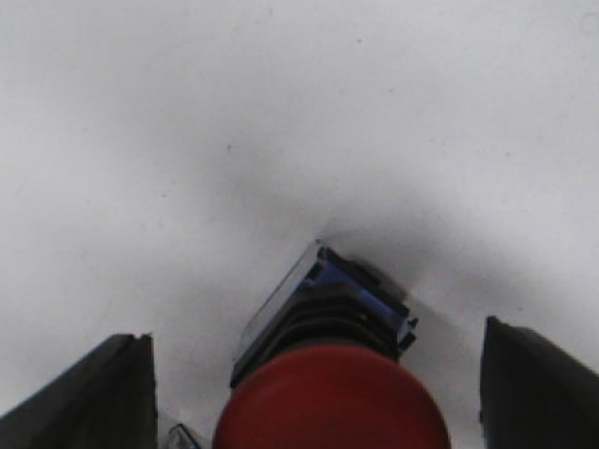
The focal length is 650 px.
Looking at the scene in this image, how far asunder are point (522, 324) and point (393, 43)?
82 millimetres

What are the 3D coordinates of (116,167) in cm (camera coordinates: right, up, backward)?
(-4.7, 1.5, -17.0)

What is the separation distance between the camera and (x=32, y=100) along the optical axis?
16.7cm

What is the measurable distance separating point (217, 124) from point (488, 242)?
3.04 inches

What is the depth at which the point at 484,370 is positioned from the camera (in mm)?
124

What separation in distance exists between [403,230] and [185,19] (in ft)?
0.252

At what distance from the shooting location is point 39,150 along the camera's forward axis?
170mm

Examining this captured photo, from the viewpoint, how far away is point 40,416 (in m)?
0.086

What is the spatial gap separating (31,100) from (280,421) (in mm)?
110

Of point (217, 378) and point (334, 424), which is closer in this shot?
point (334, 424)

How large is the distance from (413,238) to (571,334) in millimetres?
51

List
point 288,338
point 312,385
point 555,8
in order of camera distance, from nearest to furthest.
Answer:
1. point 312,385
2. point 288,338
3. point 555,8

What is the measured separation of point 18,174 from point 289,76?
74mm

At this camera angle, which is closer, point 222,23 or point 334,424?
point 334,424

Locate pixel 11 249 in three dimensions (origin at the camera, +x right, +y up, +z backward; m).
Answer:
(-0.075, -0.006, -0.174)

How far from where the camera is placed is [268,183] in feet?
0.560

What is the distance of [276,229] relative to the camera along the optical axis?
0.567ft

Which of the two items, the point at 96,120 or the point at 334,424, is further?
the point at 96,120

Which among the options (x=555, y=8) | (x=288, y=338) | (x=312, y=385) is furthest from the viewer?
(x=555, y=8)

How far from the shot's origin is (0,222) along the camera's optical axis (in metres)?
0.173

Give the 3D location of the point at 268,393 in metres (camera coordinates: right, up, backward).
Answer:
(-0.005, -0.026, -0.103)

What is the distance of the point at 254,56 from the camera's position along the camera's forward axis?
0.165 meters

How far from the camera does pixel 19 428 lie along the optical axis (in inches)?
3.25
